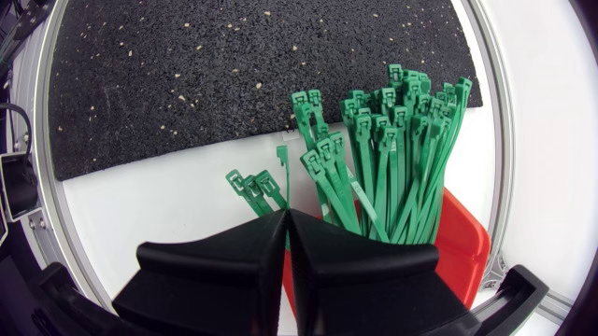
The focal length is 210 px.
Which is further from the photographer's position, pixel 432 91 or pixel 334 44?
pixel 432 91

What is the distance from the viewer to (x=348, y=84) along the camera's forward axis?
0.179m

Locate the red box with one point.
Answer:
[464, 245]

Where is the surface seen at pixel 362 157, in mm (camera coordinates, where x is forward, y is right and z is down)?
(109, 38, 0)

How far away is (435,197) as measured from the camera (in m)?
0.122

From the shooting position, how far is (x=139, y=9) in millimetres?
132

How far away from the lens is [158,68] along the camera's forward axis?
0.145 meters

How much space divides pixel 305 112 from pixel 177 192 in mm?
136

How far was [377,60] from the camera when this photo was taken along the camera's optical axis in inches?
7.17

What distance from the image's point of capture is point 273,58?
0.164 metres

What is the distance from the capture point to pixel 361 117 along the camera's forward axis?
0.100 meters

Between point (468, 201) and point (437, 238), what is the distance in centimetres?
19.0

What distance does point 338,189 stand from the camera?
0.345 feet

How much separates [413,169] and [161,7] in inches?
9.78

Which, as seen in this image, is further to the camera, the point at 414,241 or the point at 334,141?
the point at 414,241

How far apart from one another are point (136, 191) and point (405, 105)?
221 mm

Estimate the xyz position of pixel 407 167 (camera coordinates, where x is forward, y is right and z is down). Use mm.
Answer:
(111, 69, 6)

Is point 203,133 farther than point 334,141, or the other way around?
point 203,133
